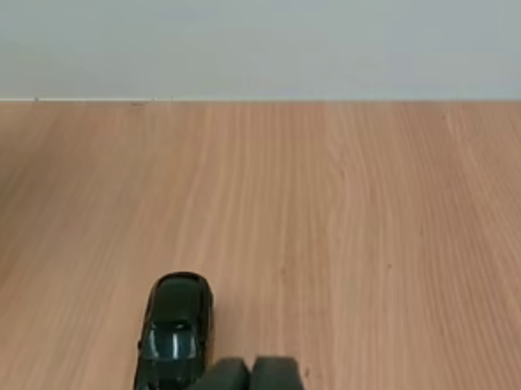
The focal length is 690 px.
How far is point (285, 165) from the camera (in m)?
0.42
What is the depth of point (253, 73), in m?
0.48
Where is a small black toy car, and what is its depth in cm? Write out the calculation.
Position in the image: (181, 300)
Opposite edges: (142, 337), (208, 349)
Size in pixels = √((208 − 142)² + (349 − 337)²) = 67 px
Physical size ≈ 2.7 cm
Depth = focal length × physical size / size in pixels = 690 × 2.7 / 67 = 27.8 cm
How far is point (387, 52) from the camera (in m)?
0.47
